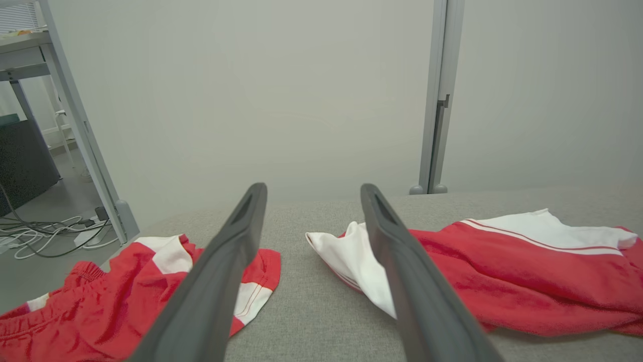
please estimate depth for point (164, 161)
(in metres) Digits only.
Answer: 0.732
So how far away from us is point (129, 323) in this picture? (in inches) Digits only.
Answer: 8.5
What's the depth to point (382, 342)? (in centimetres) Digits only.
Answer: 20.7
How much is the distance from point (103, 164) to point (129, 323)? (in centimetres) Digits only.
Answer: 74.8
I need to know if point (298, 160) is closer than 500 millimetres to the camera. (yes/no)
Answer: No.
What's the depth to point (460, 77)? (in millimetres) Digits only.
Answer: 624
